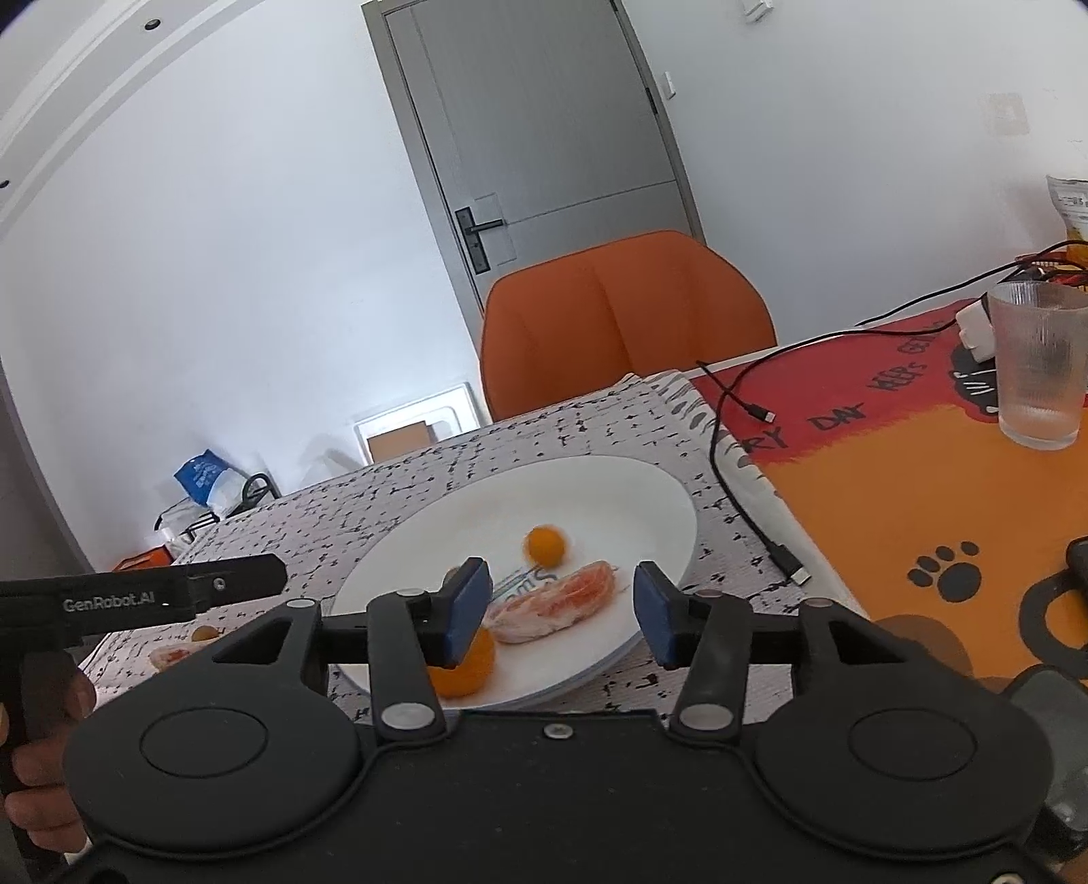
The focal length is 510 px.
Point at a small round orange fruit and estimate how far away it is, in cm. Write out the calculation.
Pixel: (546, 544)
Edges: (535, 527), (556, 569)
Size in the image = √((556 - 535)² + (569 - 527)²) = 47 px
Physical size ≈ 2.8 cm
Depth = focal length · physical size / size in the image = 510 · 2.8 / 47 = 30.4 cm
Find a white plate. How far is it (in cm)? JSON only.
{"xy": [613, 489], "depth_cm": 30.7}
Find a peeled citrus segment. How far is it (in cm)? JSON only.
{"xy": [565, 602], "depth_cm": 23.3}
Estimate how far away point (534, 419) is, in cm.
54.7
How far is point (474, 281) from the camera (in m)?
1.65
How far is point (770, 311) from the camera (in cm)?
132.9
